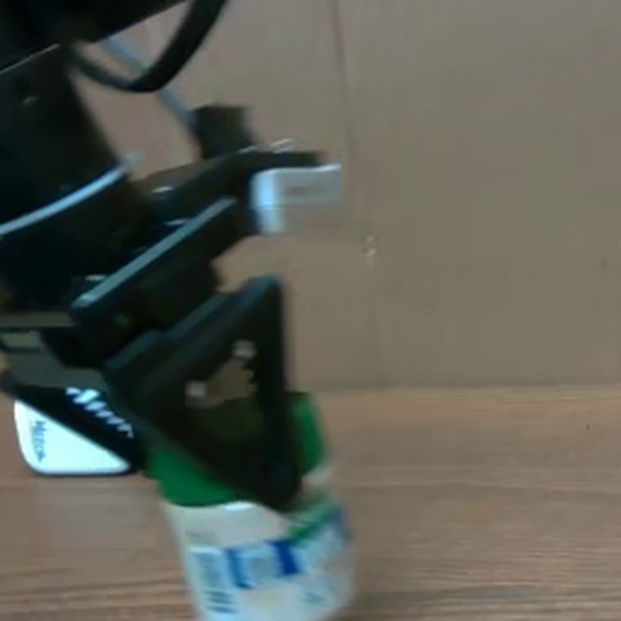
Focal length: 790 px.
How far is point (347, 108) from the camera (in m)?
0.57
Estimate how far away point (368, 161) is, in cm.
58.5
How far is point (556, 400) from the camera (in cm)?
60.3
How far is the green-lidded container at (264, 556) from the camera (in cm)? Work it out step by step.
Physical size ~ 5.8 cm
Edges: (184, 554), (336, 502)
Size in the image = sqrt((336 - 184)**2 + (554 - 502)**2) = 161 px
Distance = focal length * physical size / size in the image = 790 * 5.8 / 161 = 28.5 cm
